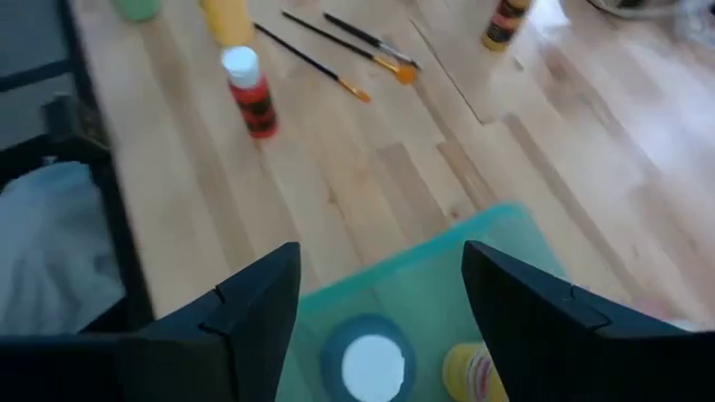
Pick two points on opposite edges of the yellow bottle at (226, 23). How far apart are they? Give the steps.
Actual span ≈ 4.7 cm
Opposite edges: (207, 23), (251, 23)
Span in the image = 251 - 207 = 44 px
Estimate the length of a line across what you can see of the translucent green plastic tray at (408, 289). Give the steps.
Actual span ≈ 10.8 cm
Opposite edges: (384, 260), (440, 377)
Span in the image = sqrt((440 - 384)^2 + (377 - 260)^2) = 130 px
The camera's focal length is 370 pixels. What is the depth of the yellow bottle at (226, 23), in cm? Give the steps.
Depth = focal length * actual span / span in the image = 370 * 4.7 / 44 = 39.5 cm
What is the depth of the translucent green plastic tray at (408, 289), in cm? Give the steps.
Depth = focal length * actual span / span in the image = 370 * 10.8 / 130 = 30.7 cm
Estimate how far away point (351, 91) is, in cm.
39.8
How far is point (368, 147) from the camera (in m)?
0.377
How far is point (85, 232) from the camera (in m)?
0.369
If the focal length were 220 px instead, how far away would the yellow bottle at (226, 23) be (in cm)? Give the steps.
Depth = focal length * actual span / span in the image = 220 * 4.7 / 44 = 23.5 cm
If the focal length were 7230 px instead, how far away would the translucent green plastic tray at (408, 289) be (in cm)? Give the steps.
Depth = focal length * actual span / span in the image = 7230 * 10.8 / 130 = 600.6 cm
